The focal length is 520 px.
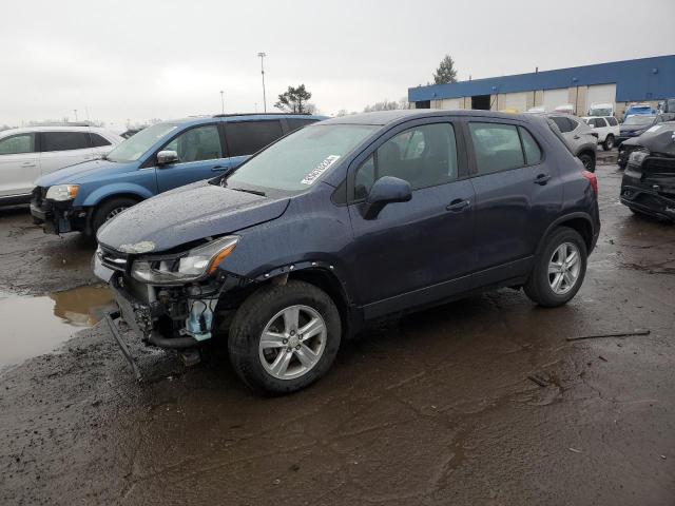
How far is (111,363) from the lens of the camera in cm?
403

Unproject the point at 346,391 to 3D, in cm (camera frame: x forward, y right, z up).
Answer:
(353, 6, -94)

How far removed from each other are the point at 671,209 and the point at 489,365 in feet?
19.1

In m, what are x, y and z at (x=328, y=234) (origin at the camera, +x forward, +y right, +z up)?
(3.41, -0.06, 0.12)

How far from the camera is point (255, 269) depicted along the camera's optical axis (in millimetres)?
3154

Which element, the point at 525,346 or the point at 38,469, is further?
the point at 525,346

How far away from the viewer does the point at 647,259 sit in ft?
21.5

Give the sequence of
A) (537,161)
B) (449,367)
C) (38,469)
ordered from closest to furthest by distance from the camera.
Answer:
(38,469)
(449,367)
(537,161)

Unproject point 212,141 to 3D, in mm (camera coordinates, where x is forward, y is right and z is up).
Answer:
(7781, -1860, 1656)

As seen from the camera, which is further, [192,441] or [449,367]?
[449,367]

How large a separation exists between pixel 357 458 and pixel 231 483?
26.5 inches

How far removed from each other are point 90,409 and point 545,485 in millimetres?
2749

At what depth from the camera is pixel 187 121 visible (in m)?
7.74

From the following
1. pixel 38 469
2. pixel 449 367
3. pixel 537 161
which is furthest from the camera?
pixel 537 161

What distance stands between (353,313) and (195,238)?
1.19 meters

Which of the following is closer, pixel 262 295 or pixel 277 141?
pixel 262 295

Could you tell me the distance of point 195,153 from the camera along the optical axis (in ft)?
25.0

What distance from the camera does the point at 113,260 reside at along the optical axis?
3.48m

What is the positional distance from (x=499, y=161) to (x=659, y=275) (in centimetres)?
294

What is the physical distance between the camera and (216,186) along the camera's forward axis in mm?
4336

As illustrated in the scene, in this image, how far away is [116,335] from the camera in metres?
3.51

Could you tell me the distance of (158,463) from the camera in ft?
9.31

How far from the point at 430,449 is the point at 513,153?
2698mm
